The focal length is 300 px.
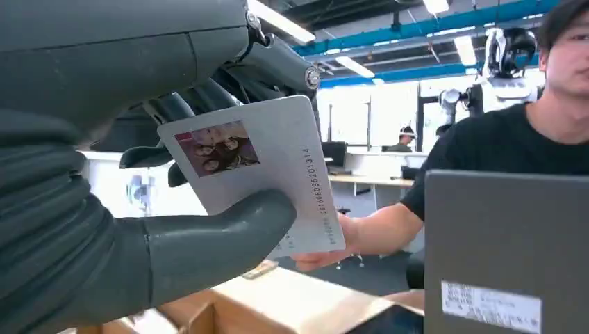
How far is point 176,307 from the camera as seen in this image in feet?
0.89

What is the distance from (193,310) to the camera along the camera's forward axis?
26.0 cm

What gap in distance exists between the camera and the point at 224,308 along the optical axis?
25.2 cm
